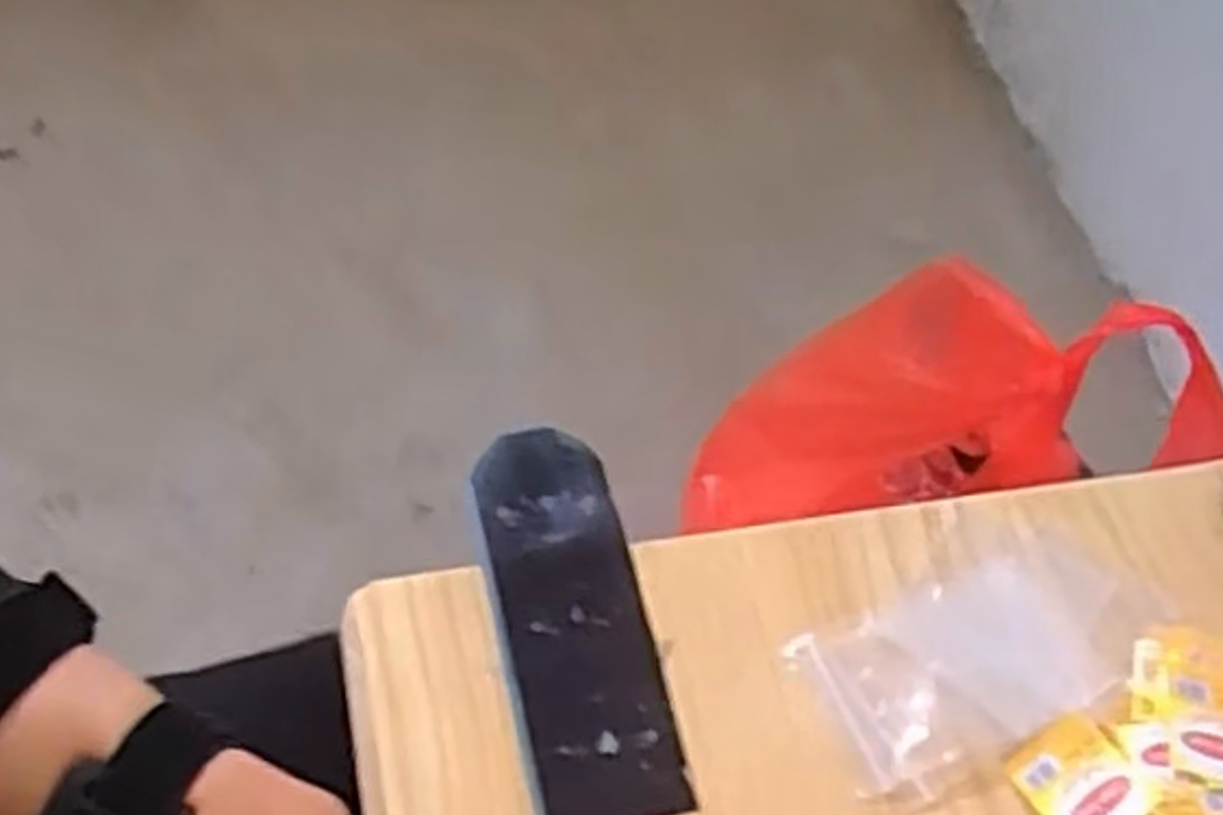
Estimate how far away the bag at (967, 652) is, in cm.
52.5
